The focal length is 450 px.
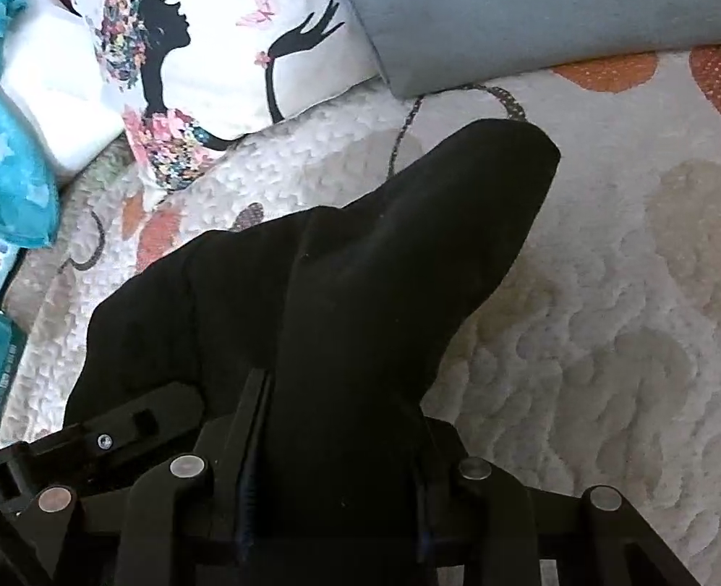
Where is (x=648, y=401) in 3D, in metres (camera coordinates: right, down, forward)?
(0.114, 0.044, 0.144)

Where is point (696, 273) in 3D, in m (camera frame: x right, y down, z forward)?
(0.146, -0.005, 0.151)

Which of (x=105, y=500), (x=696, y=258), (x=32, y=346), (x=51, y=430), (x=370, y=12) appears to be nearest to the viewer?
(x=105, y=500)

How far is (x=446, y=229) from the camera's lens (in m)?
0.120

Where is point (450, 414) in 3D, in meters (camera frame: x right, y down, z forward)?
(0.041, 0.055, 0.191)

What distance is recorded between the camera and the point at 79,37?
0.500 m

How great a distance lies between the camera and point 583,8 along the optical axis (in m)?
0.204

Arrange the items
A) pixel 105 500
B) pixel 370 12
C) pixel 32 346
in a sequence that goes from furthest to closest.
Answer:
1. pixel 32 346
2. pixel 370 12
3. pixel 105 500

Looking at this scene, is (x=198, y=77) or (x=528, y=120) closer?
(x=528, y=120)

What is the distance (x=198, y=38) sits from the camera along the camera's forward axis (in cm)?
32.6

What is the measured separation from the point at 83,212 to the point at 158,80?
0.356 metres

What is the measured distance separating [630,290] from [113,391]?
0.211 meters

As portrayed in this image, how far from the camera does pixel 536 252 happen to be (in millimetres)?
203

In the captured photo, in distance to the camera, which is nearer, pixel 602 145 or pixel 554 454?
pixel 554 454

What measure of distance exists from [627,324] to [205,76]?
1.233ft

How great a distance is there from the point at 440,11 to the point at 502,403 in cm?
24.3

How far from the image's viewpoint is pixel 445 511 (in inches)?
2.88

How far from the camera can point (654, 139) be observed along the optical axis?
0.184m

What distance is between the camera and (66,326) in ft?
1.631

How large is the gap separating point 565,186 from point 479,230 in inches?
4.66

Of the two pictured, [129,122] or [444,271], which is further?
[129,122]

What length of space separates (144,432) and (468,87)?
0.284m

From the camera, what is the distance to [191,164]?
437 millimetres
